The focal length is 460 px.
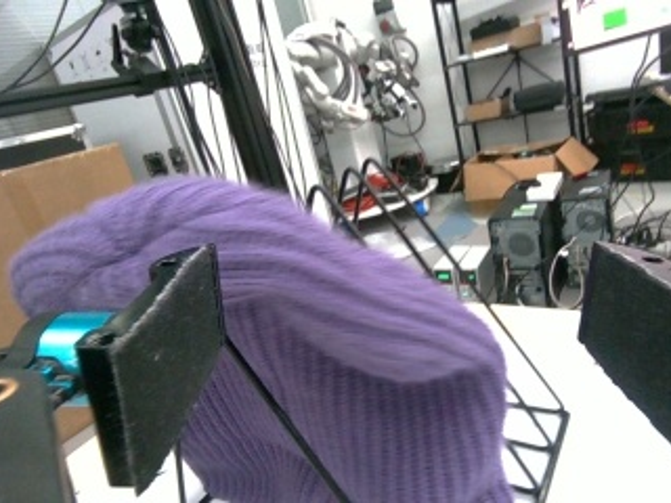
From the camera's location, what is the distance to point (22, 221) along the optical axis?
146.1cm

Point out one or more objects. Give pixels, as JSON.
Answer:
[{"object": "hat", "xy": [330, 346]}]

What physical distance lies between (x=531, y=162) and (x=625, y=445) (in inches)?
88.82

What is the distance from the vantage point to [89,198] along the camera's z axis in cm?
160.6

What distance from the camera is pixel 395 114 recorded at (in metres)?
2.795

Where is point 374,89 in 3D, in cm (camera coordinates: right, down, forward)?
(24.6, -101.6, 283.6)

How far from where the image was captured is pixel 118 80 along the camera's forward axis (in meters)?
1.014

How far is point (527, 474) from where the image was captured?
0.806 ft

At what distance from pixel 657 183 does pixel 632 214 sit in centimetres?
44.1

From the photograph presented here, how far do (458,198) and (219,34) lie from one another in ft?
7.059

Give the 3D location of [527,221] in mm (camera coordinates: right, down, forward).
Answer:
(590, -93, 1374)

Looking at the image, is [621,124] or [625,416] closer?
[625,416]

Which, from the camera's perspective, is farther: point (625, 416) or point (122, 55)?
point (122, 55)

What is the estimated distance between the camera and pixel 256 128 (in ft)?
3.967

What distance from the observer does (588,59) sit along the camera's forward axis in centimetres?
255.4

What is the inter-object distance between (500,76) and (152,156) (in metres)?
2.205

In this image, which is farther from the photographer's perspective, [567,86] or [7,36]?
[567,86]

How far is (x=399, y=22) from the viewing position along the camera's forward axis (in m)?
3.062
